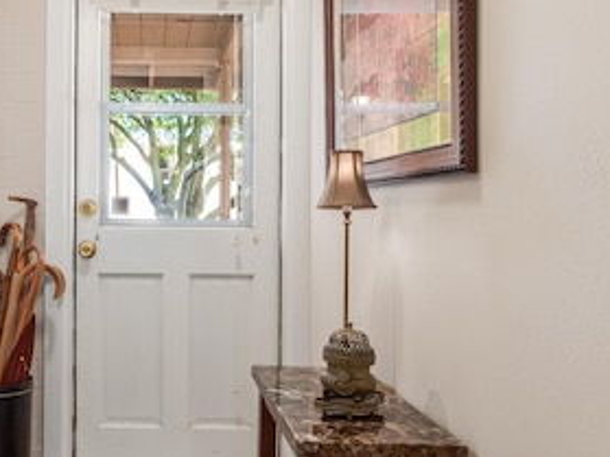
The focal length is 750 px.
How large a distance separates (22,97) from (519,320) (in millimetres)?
1955

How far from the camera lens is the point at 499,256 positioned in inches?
54.8

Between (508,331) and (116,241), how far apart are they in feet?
5.74

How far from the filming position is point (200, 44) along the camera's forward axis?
9.38 feet

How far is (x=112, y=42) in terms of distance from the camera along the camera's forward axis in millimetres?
2764

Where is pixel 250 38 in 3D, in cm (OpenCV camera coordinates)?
(-22, -74, 288)

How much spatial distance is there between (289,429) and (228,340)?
1.42 meters

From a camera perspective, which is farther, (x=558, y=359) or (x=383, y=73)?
(x=383, y=73)

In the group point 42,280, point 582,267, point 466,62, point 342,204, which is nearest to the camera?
point 582,267

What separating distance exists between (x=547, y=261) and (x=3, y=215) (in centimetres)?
198

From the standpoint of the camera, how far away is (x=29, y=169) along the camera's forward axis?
259 centimetres

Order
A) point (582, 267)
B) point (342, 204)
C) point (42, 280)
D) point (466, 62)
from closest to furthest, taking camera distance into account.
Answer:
1. point (582, 267)
2. point (466, 62)
3. point (342, 204)
4. point (42, 280)

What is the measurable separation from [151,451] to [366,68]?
1.68 metres

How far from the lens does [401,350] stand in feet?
6.17

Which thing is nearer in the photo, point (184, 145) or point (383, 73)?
point (383, 73)

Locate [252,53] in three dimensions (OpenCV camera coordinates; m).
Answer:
(-0.21, -0.68, 2.88)

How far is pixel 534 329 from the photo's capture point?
1282mm

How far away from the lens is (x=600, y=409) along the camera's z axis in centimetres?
111

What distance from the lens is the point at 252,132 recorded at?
9.45 ft

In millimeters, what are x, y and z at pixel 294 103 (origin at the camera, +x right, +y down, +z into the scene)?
(-48, -462, 2792)

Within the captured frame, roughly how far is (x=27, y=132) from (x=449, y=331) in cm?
171

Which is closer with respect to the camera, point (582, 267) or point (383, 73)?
point (582, 267)

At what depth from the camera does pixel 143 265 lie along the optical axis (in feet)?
9.17
